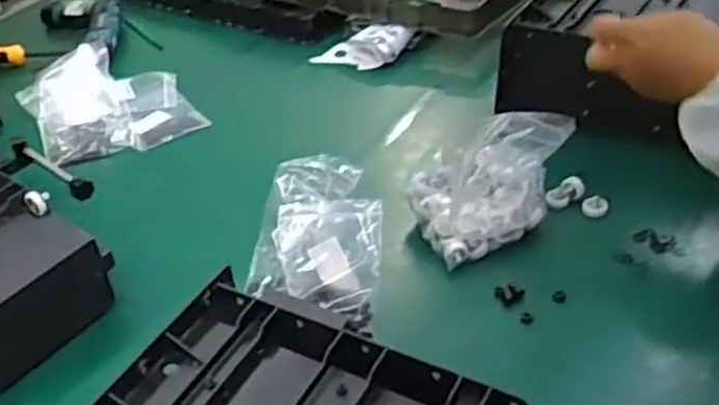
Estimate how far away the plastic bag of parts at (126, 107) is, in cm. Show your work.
Endpoints: (38, 130), (175, 75)
Actual size ≈ 19.4 cm
Size in pixels = sqrt((175 - 38)^2 + (130 - 75)^2) = 148 px
Focal length ≈ 760 px
Distance = focal length * actual size / size in pixels = 760 * 19.4 / 148 = 99.6 cm
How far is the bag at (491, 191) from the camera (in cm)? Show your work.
Endpoints: (418, 228), (575, 125)
Actual size ≈ 17.0 cm
Size in pixels = sqrt((575 - 418)^2 + (228 - 125)^2) = 188 px
Distance = focal length * actual size / size in pixels = 760 * 17.0 / 188 = 68.7 cm
